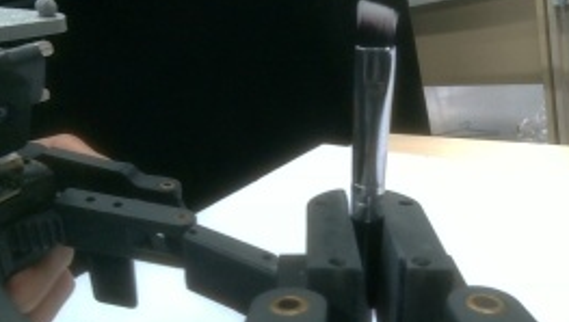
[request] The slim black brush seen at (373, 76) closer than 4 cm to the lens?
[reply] No
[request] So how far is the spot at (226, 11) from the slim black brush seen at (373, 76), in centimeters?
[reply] 136.0
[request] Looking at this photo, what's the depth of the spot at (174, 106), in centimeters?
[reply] 128.8
